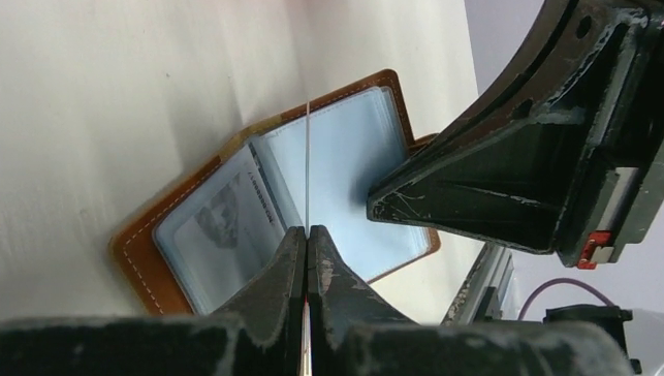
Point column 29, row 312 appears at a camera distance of 0.114 metres.
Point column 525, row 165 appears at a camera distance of 0.186 metres.
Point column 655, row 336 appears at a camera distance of 0.415 metres.
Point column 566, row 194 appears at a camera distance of 0.177 metres.
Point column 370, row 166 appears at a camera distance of 0.208 metres.
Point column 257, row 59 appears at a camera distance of 0.210 metres.
